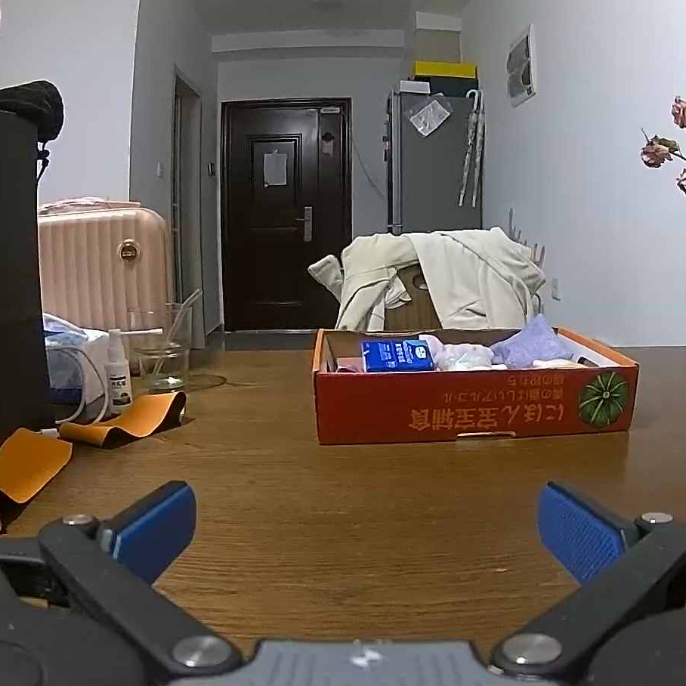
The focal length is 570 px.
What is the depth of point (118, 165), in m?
2.687
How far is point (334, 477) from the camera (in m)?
0.458
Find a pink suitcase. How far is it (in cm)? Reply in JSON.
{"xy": [104, 254], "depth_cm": 71.4}
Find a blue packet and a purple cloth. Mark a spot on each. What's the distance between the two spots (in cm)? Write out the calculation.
Blue packet: at (402, 353), depth ≈ 62.5 cm
Purple cloth: at (536, 343), depth ≈ 69.2 cm
Gap in the image plane ≈ 17.5 cm
Depth gap = 69.2 - 62.5 = 6.7 cm
Total distance = √(gap in the image plane² + depth gap²) = √(17.5² + 6.7²) = 18.7 cm
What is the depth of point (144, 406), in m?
0.579
